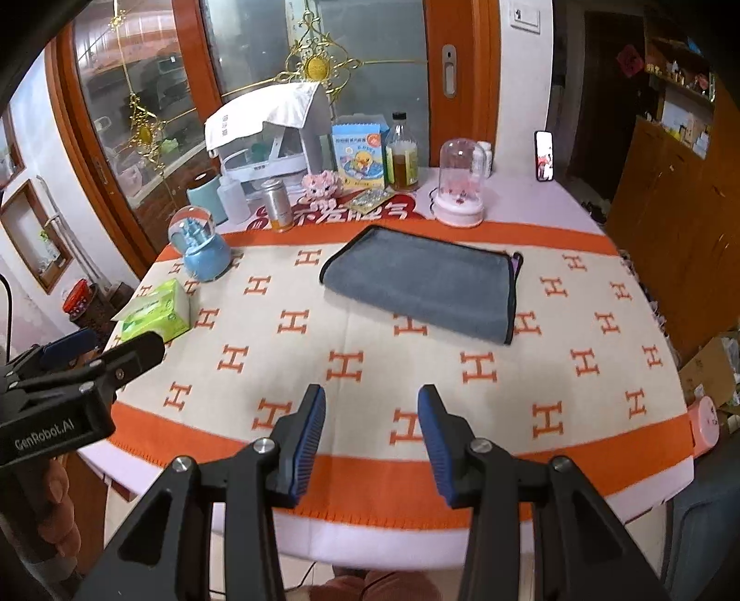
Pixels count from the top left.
What distance separates the point at 283,175 from the camera? No need to be exact.
Answer: 0.65 m
depth of the point at 371,432
No need to be exact.
Answer: 0.31 m
Which lies at a shorter distance from the camera: the point at 377,470 or the point at 430,374?
Answer: The point at 377,470
Find the distance between the point at 426,83 and the camera. No need to be exact.
Answer: 0.57 m
Give the depth of the point at 556,463 relative to the camera. No need to be exact.
Answer: 0.07 m
The point at 392,261: less than 0.2 m from camera? Yes or no?
Answer: No
Distance, the point at 392,261 to the point at 283,175? No need to be exact.
Answer: 0.42 m
